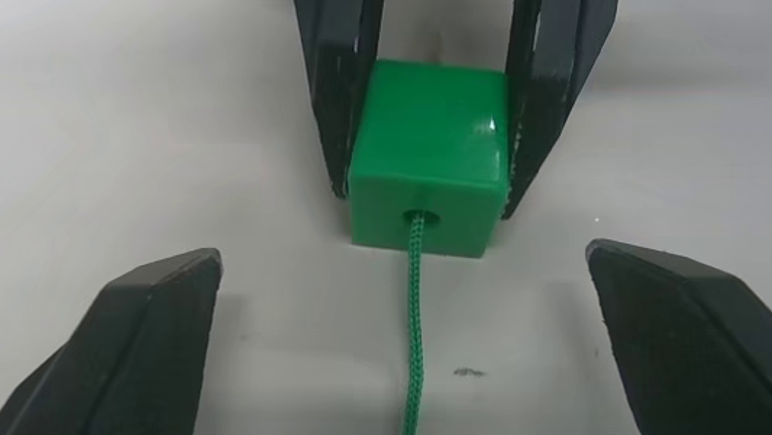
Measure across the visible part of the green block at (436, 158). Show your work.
Actual size ≈ 2.7 cm
Opposite edges: (354, 150), (507, 166)
Apparent size = √((507 − 354)² + (166 − 150)²) = 154 px
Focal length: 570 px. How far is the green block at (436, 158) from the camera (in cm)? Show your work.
Depth = focal length × actual size ÷ apparent size = 570 × 2.7 ÷ 154 = 10.0 cm
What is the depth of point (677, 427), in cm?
7.5
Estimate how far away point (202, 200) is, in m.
0.126
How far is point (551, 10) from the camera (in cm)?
10.0
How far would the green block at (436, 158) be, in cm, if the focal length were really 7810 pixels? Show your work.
Depth = focal length × actual size ÷ apparent size = 7810 × 2.7 ÷ 154 = 136.9 cm
